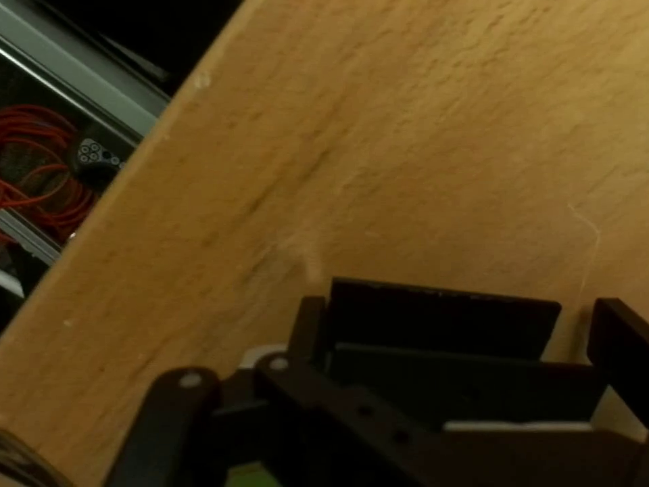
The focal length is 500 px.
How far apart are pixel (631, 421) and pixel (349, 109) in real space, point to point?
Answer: 157 millimetres.
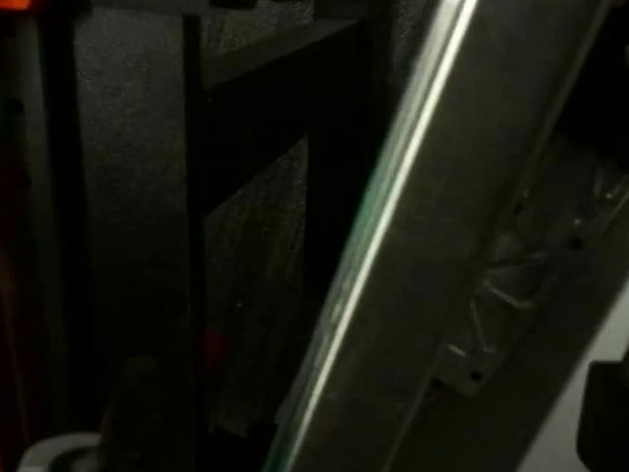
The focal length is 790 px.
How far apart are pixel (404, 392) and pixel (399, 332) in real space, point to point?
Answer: 12 millimetres.
